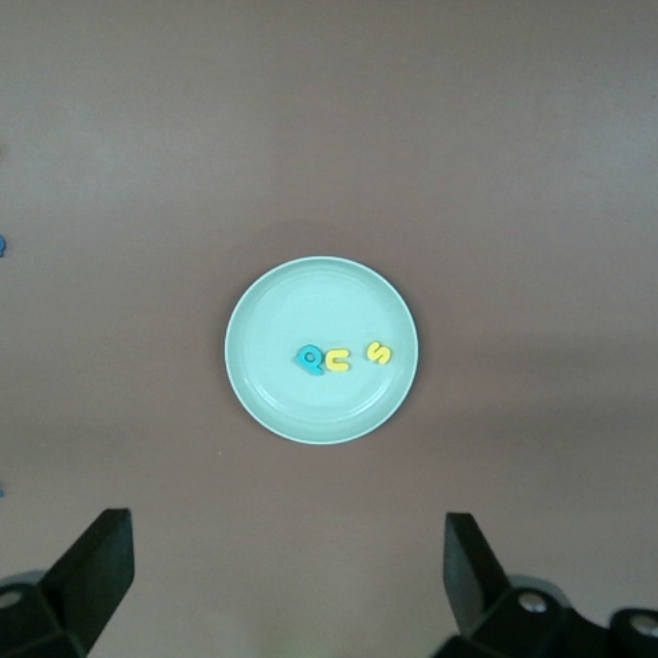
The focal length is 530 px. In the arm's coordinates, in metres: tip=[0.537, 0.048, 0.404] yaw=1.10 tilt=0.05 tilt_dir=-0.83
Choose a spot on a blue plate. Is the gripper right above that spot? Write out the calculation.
Blue plate: pixel (317, 307)
Where the gripper would land: (320, 326)
Error right in the picture ≈ -0.003 m
Error up in the picture ≈ 0.020 m
Picture right, in the arm's axes = (cos(yaw), sin(yaw)) = (cos(1.10), sin(1.10)) = (0.454, 0.891)
Picture up, in the arm's axes = (-sin(yaw), cos(yaw)) = (-0.891, 0.454)
Move = error right · picture right + error up · picture up = -0.003 · (0.454, 0.891) + 0.020 · (-0.891, 0.454) = (-0.019, 0.006) m
New position = tip + move = (0.537, 0.048) + (-0.019, 0.006) = (0.518, 0.054) m
Length of the move = √((-0.019)² + 0.006²) = 0.01992 m
Lined up (within 0.02 m)? 0.01992 < 0.02, so yes
